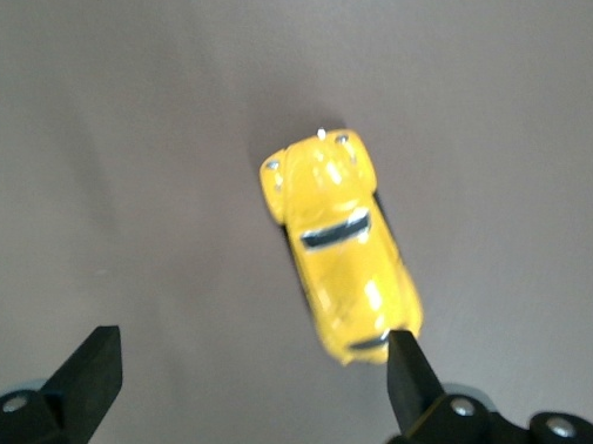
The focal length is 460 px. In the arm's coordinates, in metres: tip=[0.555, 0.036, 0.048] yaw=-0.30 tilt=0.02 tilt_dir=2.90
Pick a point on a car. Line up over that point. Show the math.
Car: pixel (339, 248)
Where the gripper would land: (266, 284)
Offset right in the image ~ 0.032 m
Offset up in the image ~ 0.027 m
Image right, in the arm's axes = (cos(yaw), sin(yaw)) = (cos(-0.30), sin(-0.30)) = (0.955, -0.296)
Image up, in the arm's axes = (-sin(yaw), cos(yaw)) = (0.296, 0.955)
Move = offset right * image right + offset up * image up = 0.032 * (0.955, -0.296) + 0.027 * (0.296, 0.955) = (0.039, 0.016) m
Target = tip + move = (0.555, 0.036) + (0.039, 0.016) = (0.594, 0.052) m
Length of the move = sqrt(0.039**2 + 0.016**2) = 0.042 m
Lined up to begin with (within 0.02 m)? 0.042 >= 0.02, so no
